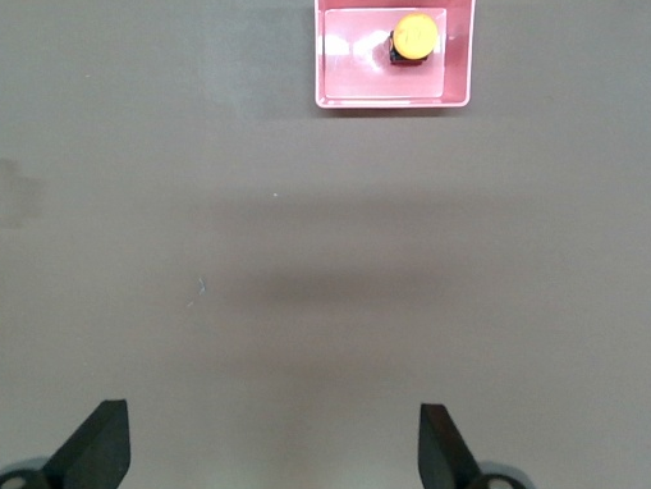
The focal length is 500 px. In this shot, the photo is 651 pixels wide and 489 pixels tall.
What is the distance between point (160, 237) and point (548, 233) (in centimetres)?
44.3

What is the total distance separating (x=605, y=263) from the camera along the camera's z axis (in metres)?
0.577

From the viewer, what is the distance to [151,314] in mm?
587

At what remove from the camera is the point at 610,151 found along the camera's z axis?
545mm

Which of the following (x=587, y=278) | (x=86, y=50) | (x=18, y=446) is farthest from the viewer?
(x=18, y=446)

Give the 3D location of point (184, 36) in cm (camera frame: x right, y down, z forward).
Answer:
(-14.8, -21.8, 51.0)

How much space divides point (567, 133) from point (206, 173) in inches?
15.62

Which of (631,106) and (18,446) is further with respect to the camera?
(18,446)

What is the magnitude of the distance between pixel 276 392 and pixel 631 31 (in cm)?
56.2

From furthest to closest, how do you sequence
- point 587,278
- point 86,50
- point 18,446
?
point 18,446
point 587,278
point 86,50

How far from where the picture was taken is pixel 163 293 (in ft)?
1.906

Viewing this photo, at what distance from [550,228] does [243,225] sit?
0.348 metres

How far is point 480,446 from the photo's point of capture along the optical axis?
63.6 cm

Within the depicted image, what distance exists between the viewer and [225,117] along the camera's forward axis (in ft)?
1.743

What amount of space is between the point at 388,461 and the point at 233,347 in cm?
25.0

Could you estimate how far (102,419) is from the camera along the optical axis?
0.134m

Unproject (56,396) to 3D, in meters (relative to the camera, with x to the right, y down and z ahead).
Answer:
(-0.340, 0.192, 0.615)

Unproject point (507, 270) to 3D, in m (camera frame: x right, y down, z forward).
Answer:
(0.210, 0.030, 0.578)

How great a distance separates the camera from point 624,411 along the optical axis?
0.626 meters

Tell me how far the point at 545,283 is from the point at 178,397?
1.525 feet

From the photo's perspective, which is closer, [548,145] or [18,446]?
[548,145]

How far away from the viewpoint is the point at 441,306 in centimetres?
58.8
